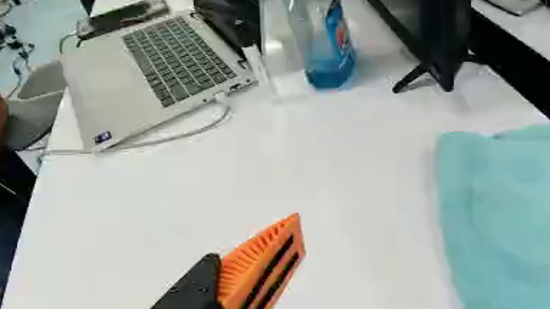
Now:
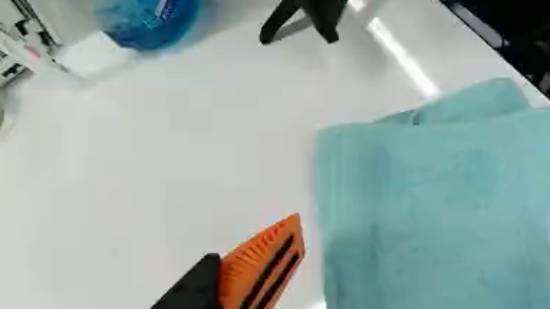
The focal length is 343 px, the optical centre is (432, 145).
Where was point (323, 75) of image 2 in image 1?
[432, 113]
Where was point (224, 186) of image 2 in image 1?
[370, 164]
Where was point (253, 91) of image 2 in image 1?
[387, 117]
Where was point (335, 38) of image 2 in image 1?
[451, 88]
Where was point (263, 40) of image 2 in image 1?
[395, 91]
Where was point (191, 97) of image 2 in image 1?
[349, 115]
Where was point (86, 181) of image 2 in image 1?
[282, 152]
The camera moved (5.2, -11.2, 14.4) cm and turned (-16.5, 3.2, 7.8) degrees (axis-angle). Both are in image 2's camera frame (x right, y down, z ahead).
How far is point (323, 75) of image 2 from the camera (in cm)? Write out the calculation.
Same point in image 1: (432, 113)
Lens distortion: small
Corrected for the turn = (432, 113) rotated by (16.5, -3.2, -7.8) degrees = (400, 9)
Disparity in x = 400 - 323 = 77 px
Pixels from centre = 400 - 432 = -32 px
Depth = (focal length · move right - pixels from centre · move ahead) / disparity = (343 · 5.2 - (-32) · 14.4) / 77 = (1783.6 - (-460.8)) / 77 = 2244.4 / 77 = 29.1 cm
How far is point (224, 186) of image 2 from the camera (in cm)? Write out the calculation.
Same point in image 1: (370, 164)
Lens distortion: small
Corrected for the turn = (370, 164) rotated by (16.5, -3.2, -7.8) degrees = (345, 74)
Disparity in x = 345 - 224 = 121 px
Pixels from centre = 345 - 432 = -87 px
Depth = (focal length · move right - pixels from centre · move ahead) / disparity = (343 · 5.2 - (-87) · 14.4) / 121 = (1783.6 - (-1252.8)) / 121 = 3036.4 / 121 = 25.1 cm
